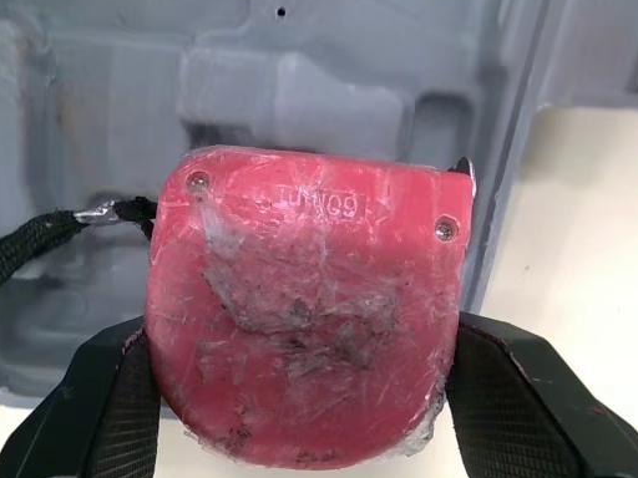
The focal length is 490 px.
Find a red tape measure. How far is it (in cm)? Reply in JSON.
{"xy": [300, 324], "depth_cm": 8.4}
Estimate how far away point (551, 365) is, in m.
0.071
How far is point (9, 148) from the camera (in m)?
0.101
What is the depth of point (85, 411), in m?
0.066
